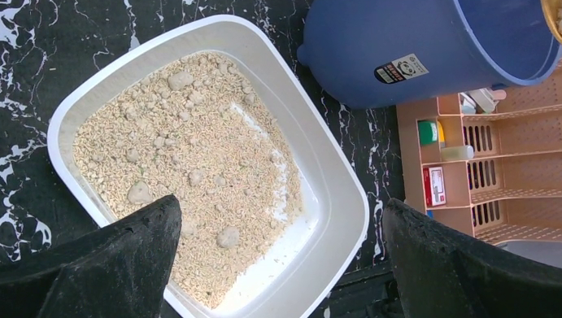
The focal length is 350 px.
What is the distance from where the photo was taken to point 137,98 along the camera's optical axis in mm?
410

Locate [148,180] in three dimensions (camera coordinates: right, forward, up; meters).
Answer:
(-0.152, 0.406, -0.024)

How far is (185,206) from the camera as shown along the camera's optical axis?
423mm

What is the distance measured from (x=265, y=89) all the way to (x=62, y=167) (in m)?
0.267

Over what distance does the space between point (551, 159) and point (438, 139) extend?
287mm

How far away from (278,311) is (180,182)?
0.205 meters

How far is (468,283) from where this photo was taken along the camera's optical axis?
0.078 meters

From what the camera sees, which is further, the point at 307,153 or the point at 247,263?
the point at 307,153

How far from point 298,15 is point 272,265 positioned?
38.6cm

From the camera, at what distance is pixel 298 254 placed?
521 mm

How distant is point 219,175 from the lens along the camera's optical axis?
0.457m

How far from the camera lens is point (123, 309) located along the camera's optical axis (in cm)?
9.6

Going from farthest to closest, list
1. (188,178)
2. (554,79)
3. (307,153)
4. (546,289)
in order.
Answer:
(554,79) > (307,153) > (188,178) > (546,289)

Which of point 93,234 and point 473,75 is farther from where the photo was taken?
point 473,75

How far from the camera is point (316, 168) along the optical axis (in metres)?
0.521

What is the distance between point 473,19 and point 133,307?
55.1 centimetres

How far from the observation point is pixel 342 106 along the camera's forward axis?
1.937ft

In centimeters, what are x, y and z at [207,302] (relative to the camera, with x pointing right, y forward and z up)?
(-9.2, 44.3, -18.1)

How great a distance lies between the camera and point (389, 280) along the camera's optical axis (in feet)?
2.024

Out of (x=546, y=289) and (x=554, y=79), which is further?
(x=554, y=79)

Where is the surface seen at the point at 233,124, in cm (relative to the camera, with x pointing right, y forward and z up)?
(-6.4, 48.0, 4.7)

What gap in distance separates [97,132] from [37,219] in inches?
4.26

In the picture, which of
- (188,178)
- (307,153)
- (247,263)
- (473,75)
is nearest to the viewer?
(473,75)
